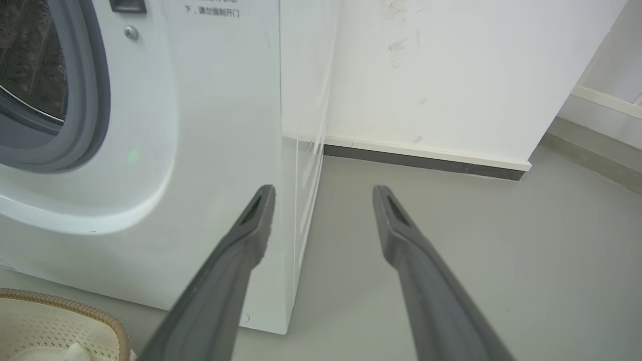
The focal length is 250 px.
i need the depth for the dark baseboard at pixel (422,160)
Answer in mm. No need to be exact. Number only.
843
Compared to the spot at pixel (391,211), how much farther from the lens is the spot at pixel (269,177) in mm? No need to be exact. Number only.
101
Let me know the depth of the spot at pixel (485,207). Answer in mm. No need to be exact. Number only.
725
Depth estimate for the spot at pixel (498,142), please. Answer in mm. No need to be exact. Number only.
763
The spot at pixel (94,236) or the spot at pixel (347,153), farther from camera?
spot at pixel (347,153)
